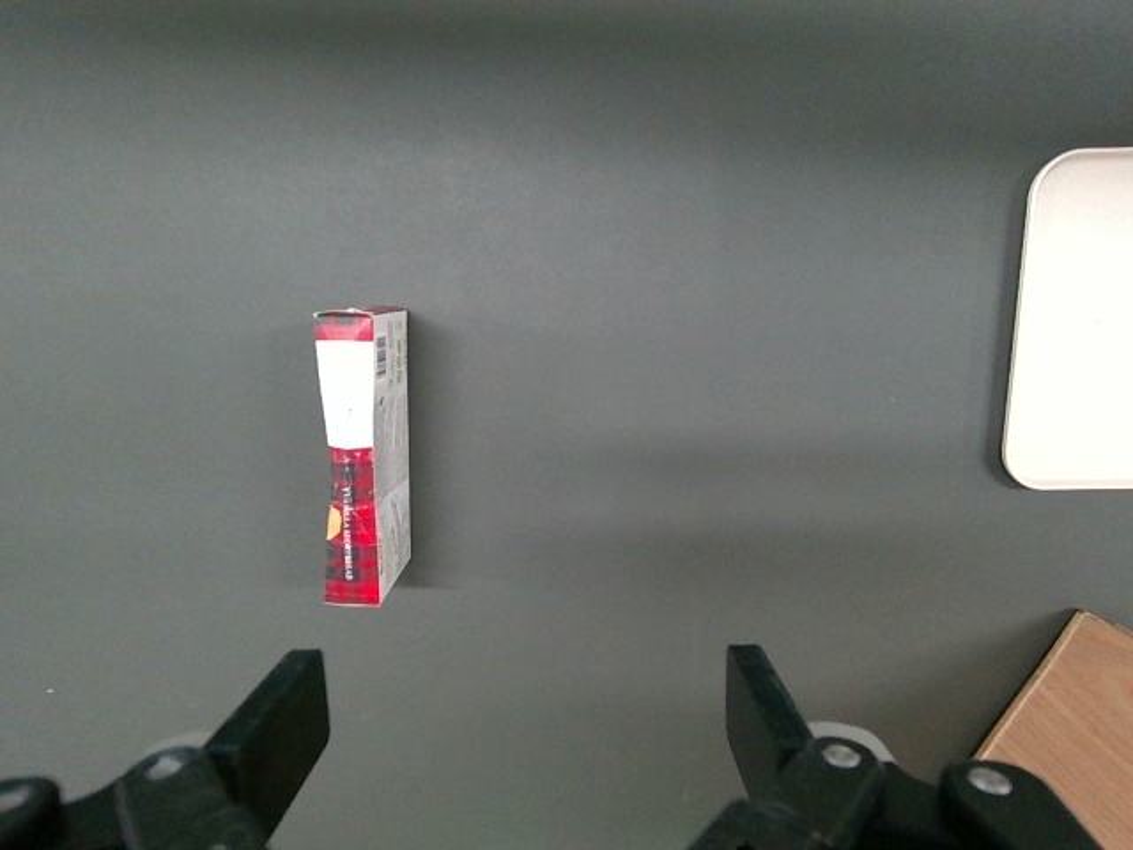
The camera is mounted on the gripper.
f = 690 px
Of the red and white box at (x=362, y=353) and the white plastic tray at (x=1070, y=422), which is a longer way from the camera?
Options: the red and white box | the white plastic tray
the white plastic tray

